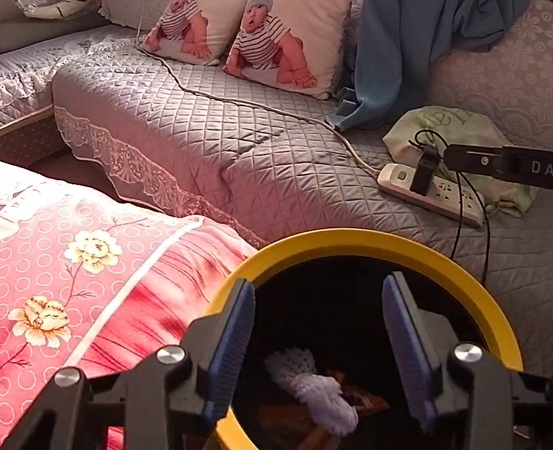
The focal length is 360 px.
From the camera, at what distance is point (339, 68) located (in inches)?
38.44

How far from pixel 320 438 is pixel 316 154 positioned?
1.604 feet

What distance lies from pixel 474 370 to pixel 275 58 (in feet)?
3.431

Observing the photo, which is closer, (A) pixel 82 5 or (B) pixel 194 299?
(B) pixel 194 299

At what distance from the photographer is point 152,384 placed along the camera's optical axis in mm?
71

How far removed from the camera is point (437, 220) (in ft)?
1.805

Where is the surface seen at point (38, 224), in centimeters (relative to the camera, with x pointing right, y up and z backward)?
(-22.5, -0.4, -28.5)

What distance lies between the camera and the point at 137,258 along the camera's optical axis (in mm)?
283

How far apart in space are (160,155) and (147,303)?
568mm

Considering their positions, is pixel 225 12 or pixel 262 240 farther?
pixel 225 12

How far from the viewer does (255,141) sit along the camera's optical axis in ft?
2.387

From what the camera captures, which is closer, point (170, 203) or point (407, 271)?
point (407, 271)

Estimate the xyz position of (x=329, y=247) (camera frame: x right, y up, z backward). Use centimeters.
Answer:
(5.2, -2.3, -35.2)

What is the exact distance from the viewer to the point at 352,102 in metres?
0.855

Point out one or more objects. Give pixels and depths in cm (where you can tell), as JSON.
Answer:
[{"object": "draped blue curtain", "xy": [435, 4], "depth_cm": 78.3}, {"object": "white foam net", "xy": [318, 391]}]

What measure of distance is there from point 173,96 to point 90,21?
1.445 m

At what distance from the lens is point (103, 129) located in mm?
906

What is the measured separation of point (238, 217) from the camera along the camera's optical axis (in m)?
0.693
